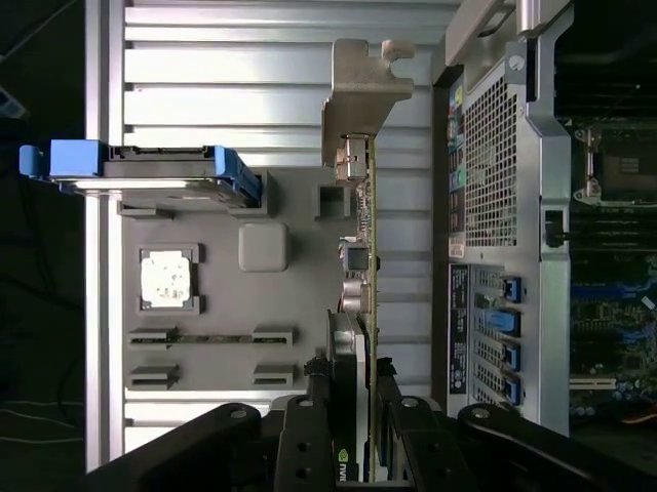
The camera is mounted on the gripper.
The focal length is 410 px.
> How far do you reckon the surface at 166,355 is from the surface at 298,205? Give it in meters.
Around 0.187 meters.
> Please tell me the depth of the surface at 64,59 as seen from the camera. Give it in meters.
Around 1.260 meters.
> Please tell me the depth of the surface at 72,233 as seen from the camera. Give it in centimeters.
Around 123.9 centimeters.
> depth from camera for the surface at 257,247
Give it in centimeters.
Around 23.6 centimeters.
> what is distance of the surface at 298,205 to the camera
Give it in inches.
Around 14.9 inches.
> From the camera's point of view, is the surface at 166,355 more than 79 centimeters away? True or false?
False.
